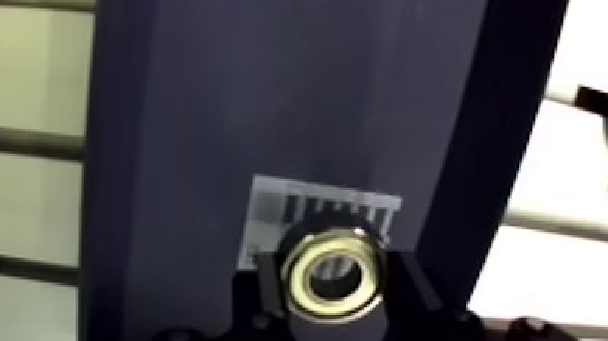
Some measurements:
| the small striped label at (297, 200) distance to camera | 19 cm |
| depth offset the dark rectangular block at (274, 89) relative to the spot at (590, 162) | -3 cm |
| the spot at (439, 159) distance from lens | 20 cm |
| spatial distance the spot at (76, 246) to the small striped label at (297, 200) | 8 cm |
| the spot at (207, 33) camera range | 17 cm |
